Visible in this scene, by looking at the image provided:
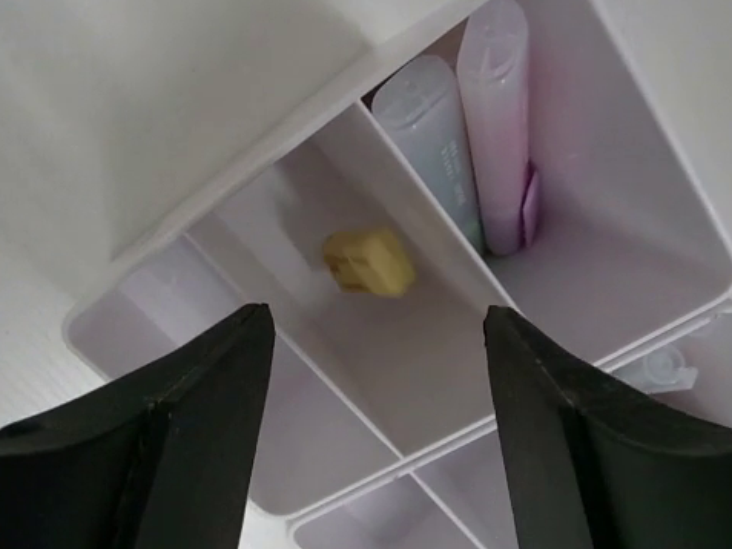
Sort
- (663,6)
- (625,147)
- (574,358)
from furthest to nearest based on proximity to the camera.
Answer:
1. (663,6)
2. (625,147)
3. (574,358)

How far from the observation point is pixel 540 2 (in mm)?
125

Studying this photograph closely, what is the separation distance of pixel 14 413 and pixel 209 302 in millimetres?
84

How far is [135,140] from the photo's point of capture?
0.227 metres

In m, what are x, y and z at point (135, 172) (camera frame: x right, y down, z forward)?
(-0.086, -0.038, 0.229)

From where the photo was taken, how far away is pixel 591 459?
0.068 metres

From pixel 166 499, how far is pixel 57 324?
0.173 meters

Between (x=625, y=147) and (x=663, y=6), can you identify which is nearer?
(x=625, y=147)

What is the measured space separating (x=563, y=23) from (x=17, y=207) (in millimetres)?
197

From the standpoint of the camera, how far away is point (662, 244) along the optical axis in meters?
0.159

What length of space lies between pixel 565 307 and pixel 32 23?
0.204m

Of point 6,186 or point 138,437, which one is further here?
point 6,186

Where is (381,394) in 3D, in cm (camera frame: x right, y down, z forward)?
(0.6, 4.2, 21.0)

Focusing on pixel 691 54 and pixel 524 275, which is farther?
pixel 691 54

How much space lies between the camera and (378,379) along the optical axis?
220 millimetres

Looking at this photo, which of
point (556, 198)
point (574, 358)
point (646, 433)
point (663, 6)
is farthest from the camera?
point (663, 6)

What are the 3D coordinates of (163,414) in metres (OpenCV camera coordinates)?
(-0.028, 0.019, 0.085)

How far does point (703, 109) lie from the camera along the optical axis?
284mm

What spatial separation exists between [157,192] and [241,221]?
0.033 meters

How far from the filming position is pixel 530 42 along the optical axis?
13.8 cm

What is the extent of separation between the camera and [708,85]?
28.1 centimetres

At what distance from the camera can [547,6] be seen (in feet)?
0.410

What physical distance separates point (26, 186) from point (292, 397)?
12.6 cm
